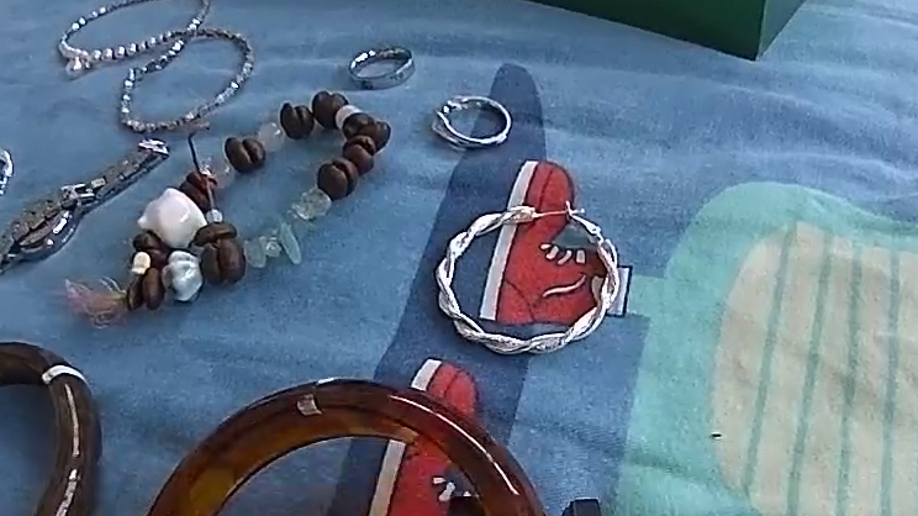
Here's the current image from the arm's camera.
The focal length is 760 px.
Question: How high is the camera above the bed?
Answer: 0.124 m

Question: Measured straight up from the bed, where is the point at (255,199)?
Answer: 0.000 m

